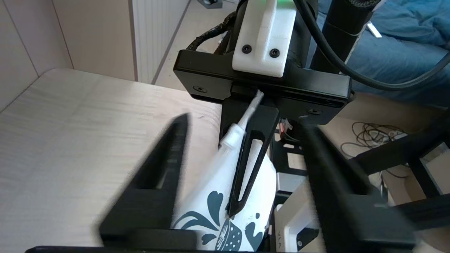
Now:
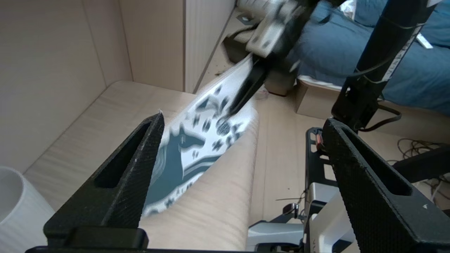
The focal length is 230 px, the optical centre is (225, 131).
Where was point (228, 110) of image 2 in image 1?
moved
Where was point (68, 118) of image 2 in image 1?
out of view
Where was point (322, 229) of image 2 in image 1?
[287, 221]
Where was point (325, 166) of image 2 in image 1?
[289, 154]
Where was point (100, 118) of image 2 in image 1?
[29, 115]
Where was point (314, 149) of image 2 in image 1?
[278, 138]
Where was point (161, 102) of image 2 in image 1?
[108, 92]
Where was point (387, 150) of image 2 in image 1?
[343, 133]
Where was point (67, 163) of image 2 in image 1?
out of view
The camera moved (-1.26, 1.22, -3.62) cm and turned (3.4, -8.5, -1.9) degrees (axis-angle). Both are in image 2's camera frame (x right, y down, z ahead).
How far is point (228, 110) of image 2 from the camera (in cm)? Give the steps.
In image 1: it moved, so can't triangulate
Estimated depth ≈ 32.0 cm
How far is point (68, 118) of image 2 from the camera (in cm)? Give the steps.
In image 1: out of view, so can't triangulate
Estimated depth ≈ 41.9 cm
